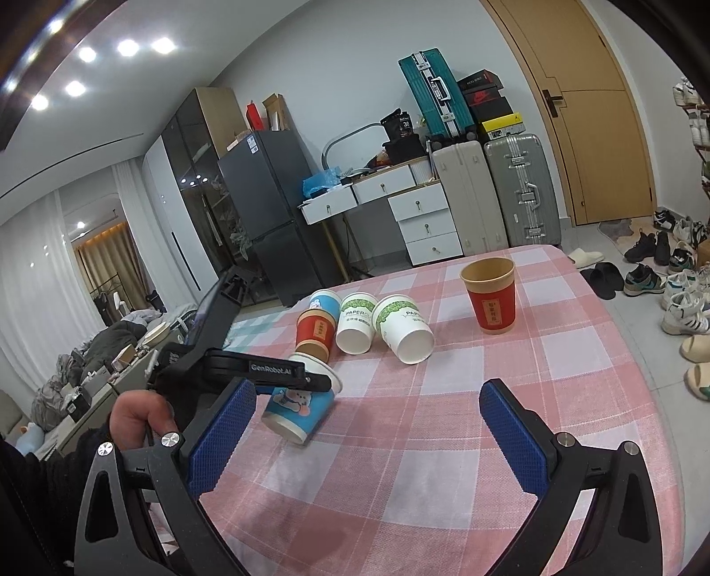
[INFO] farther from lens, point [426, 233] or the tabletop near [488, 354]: point [426, 233]
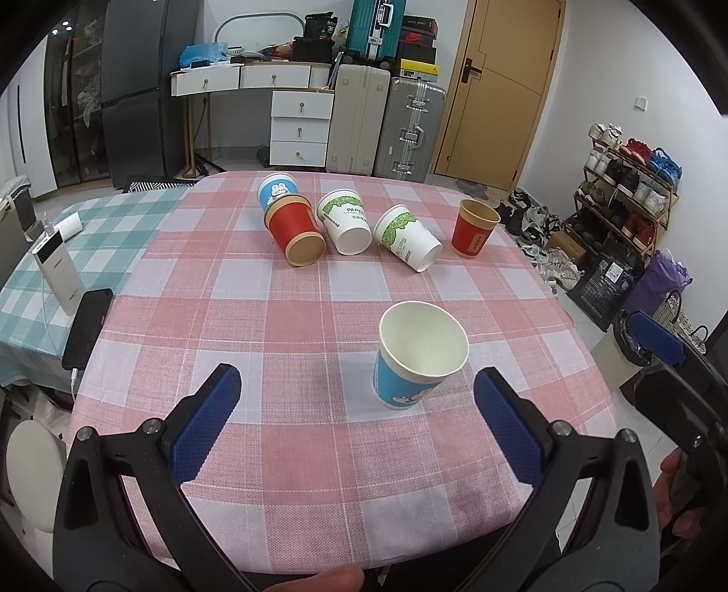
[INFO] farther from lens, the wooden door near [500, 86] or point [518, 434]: the wooden door near [500, 86]
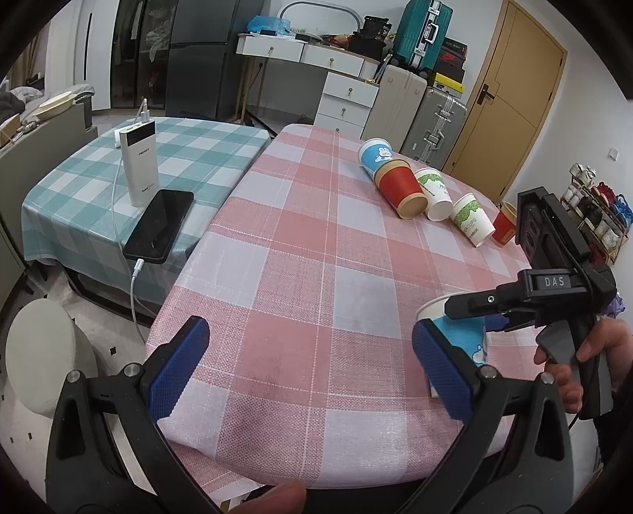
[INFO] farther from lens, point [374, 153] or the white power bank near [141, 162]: point [374, 153]
